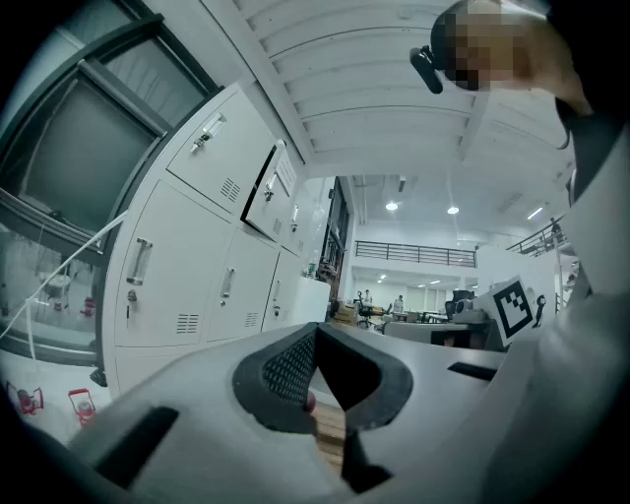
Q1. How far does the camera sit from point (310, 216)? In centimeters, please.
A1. roughly 107.3 cm

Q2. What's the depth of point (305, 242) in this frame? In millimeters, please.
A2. roughly 1032 mm

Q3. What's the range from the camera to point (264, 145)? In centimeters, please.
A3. roughly 56.0 cm

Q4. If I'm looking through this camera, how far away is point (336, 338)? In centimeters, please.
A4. roughly 8.4 cm

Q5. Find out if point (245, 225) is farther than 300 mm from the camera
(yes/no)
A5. yes

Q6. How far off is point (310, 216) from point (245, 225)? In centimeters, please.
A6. roughly 60.6 cm

